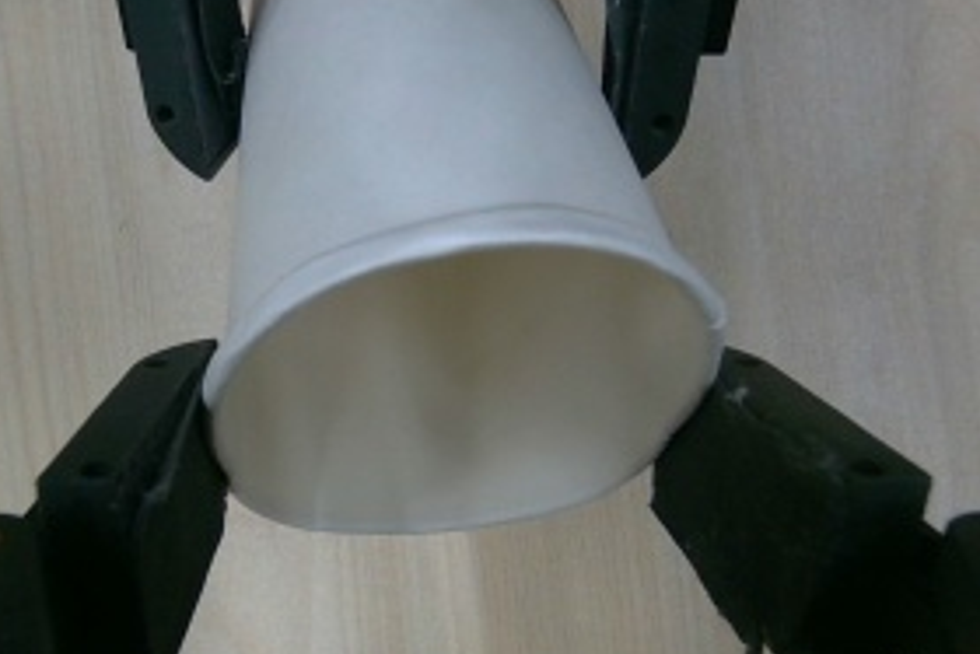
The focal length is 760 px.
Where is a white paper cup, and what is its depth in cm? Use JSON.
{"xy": [537, 365], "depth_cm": 8.4}
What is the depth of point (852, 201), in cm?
18.5
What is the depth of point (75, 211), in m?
0.210
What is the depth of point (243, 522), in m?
0.203
